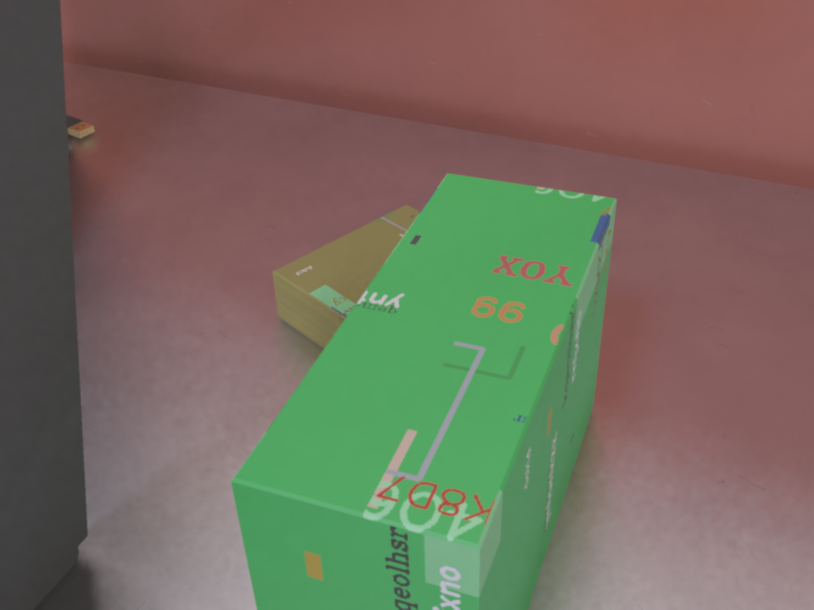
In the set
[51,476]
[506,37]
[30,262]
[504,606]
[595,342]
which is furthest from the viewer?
[506,37]

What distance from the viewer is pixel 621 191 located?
21.16 inches

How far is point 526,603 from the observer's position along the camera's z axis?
306mm

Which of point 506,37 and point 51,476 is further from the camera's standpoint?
point 506,37

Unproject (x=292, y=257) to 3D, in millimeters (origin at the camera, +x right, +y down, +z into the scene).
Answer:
(-60, -25, 493)

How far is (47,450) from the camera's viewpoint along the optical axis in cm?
28.2

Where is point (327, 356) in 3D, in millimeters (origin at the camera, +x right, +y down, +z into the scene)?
(-22, 15, 267)

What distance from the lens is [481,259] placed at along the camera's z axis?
1.000 feet

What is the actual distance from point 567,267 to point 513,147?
11.77 inches

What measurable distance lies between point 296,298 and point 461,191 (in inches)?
4.65

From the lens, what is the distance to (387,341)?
0.272m

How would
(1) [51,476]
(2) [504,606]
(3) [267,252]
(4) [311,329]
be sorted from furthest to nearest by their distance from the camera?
(3) [267,252], (4) [311,329], (1) [51,476], (2) [504,606]

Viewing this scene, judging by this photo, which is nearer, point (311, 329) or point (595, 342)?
point (595, 342)

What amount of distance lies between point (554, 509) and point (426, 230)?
10.7cm

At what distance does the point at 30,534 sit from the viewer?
29.5 cm

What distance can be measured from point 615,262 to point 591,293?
17.1cm

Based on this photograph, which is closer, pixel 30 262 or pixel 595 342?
pixel 30 262

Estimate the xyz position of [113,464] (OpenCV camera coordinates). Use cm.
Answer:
(-11.7, 6.4, 37.5)

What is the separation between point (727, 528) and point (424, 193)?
27.1 cm

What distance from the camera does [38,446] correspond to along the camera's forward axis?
0.906ft

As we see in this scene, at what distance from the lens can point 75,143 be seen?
61.0cm

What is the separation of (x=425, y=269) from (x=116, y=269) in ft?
0.802

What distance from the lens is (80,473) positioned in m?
0.309
